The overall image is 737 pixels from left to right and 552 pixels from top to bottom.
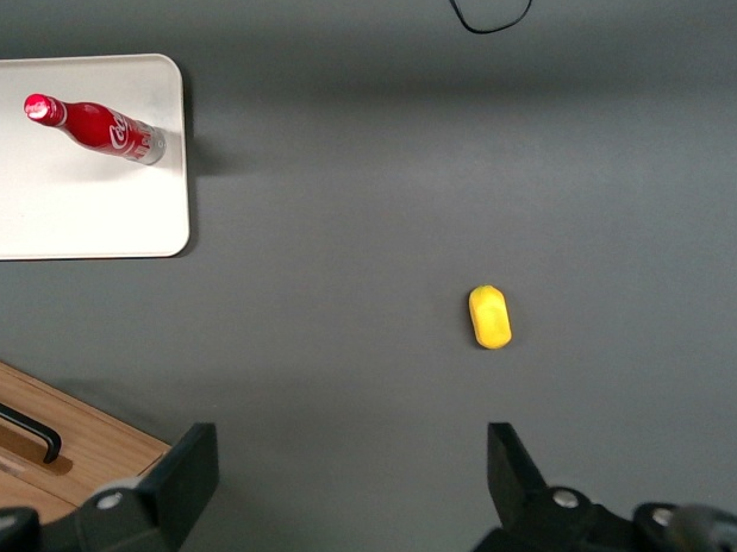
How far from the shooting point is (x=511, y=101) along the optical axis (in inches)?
22.99

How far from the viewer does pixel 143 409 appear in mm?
652

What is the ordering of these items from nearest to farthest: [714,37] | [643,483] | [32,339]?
[714,37], [643,483], [32,339]

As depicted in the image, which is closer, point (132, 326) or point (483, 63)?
point (483, 63)

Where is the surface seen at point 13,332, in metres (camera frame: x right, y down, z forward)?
(-0.505, 0.081, 0.656)

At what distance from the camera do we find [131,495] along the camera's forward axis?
10.0 centimetres

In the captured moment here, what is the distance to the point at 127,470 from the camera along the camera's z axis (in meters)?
0.572

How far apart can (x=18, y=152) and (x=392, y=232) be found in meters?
0.528

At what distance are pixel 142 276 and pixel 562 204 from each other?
57.4cm

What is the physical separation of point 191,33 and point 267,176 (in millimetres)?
213

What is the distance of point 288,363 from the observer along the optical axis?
2.072ft

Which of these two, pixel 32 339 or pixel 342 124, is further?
pixel 32 339

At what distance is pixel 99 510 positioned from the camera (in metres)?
0.094

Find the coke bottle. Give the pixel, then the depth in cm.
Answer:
(99, 126), 49.7 cm

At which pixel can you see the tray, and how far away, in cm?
(61, 208), 63.6 cm

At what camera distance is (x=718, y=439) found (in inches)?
23.71

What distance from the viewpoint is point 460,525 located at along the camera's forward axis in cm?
63.5

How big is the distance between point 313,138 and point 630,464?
0.612 meters

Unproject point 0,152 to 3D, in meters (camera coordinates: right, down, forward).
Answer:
(-0.509, -0.171, 0.636)
